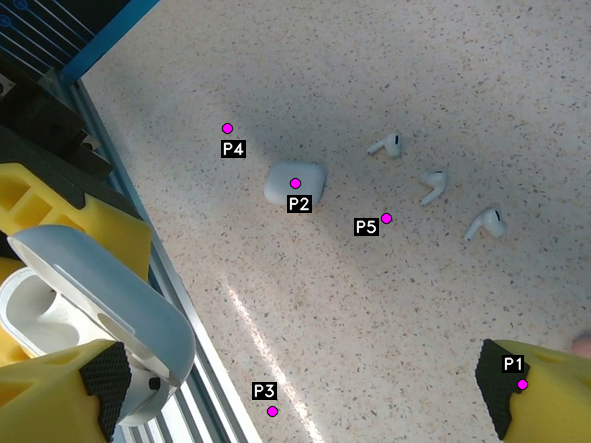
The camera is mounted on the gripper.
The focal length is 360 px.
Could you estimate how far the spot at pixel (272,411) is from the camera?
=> Approx. 315 millimeters
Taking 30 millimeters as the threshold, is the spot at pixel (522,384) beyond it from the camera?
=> Yes
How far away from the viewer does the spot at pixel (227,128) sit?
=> Approx. 427 millimeters
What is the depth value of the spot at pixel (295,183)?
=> Approx. 348 millimeters
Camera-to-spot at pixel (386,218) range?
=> Approx. 327 millimeters
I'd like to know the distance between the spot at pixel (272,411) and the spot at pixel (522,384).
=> Approx. 280 millimeters
